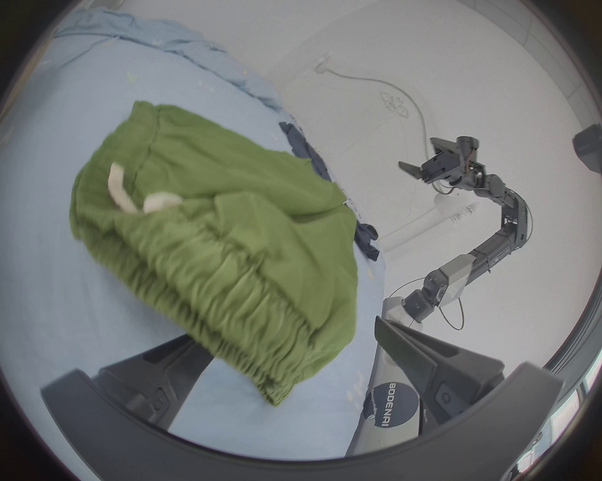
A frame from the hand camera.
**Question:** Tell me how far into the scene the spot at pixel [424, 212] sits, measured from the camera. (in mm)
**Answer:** 703 mm.

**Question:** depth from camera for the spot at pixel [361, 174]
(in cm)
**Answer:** 83 cm.

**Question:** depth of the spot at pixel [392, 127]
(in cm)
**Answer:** 70 cm.

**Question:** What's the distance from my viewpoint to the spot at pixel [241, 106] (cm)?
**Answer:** 36 cm.

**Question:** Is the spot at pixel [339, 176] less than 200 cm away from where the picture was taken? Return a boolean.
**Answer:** True

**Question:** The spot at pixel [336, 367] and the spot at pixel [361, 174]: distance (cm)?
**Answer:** 90 cm.

